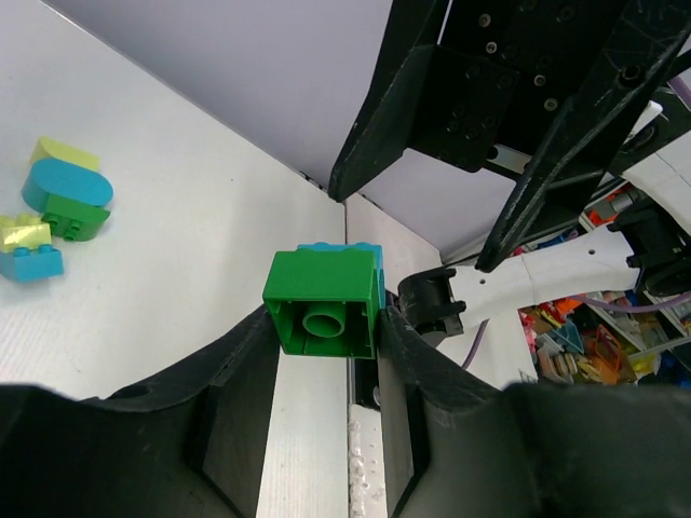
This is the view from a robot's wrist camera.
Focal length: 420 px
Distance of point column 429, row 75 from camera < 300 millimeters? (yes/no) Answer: yes
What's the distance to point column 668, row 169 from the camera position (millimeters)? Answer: Point column 668, row 169 sits about 321 millimeters away.
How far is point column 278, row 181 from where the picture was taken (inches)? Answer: I'd estimate 24.4 inches.
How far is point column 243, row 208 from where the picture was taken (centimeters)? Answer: Roughly 54.1 centimeters.
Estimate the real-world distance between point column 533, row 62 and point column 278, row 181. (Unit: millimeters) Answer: Around 479 millimeters.
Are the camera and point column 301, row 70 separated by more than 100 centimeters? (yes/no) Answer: no
